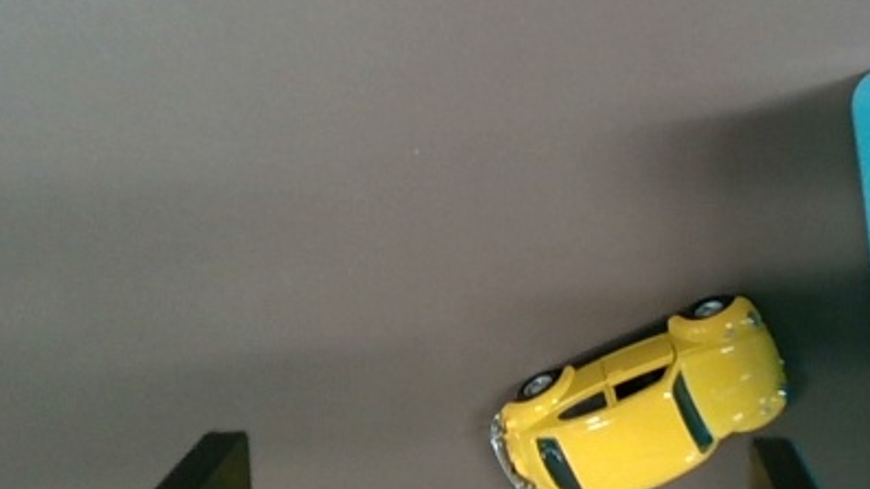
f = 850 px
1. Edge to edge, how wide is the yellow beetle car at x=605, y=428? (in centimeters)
5.1
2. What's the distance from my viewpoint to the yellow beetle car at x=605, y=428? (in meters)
0.289
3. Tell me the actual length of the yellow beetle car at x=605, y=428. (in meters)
0.110
